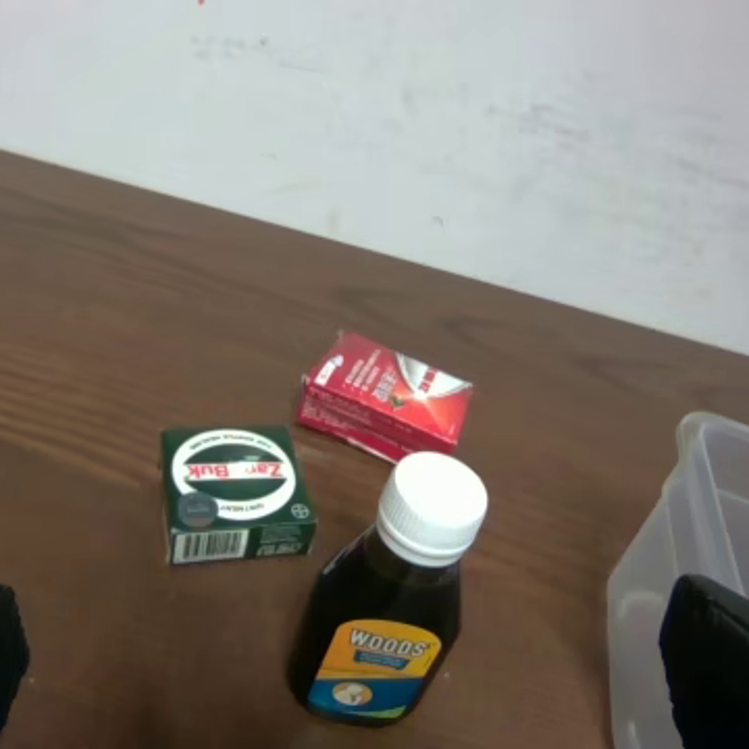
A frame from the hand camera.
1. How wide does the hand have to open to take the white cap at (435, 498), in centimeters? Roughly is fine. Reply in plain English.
The white cap at (435, 498) is roughly 3 centimeters across.
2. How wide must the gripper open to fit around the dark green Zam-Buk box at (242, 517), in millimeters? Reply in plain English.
The dark green Zam-Buk box at (242, 517) measures 60 millimeters across.
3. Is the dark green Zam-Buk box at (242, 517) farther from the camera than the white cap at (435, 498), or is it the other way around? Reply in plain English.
Depth comparison of the dark green Zam-Buk box at (242, 517) and the white cap at (435, 498): the farther is the dark green Zam-Buk box.
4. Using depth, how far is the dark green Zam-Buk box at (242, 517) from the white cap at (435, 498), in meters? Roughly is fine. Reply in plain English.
The distance from the dark green Zam-Buk box at (242, 517) to the white cap at (435, 498) is 0.12 meters.
